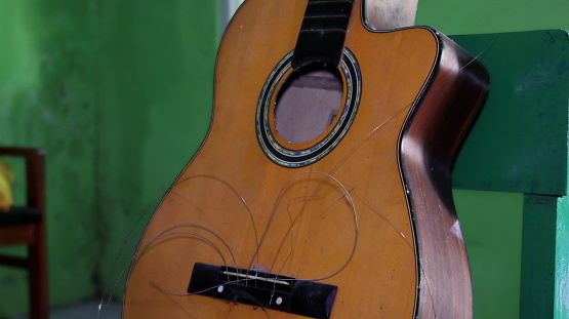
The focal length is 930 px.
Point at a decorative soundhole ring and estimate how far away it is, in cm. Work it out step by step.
Position in the image: (324, 142)
Opposite edges: (265, 152), (359, 72)
Span in pixels = √((359 − 265)² + (152 − 72)²) = 123 px
True span ≈ 13.1 cm
Distance from the camera = focal length × true span / span in pixels = 930 × 13.1 / 123 = 99.0 cm
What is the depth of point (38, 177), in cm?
127.0
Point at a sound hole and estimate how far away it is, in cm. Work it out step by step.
Position in the image: (309, 103)
Opposite edges: (285, 140), (331, 67)
Span in pixels = √((331 − 285)² + (140 − 67)²) = 86 px
True span ≈ 10.4 cm
Distance from the camera = focal length × true span / span in pixels = 930 × 10.4 / 86 = 112.5 cm
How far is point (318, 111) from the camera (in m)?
1.123
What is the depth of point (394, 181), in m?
0.908
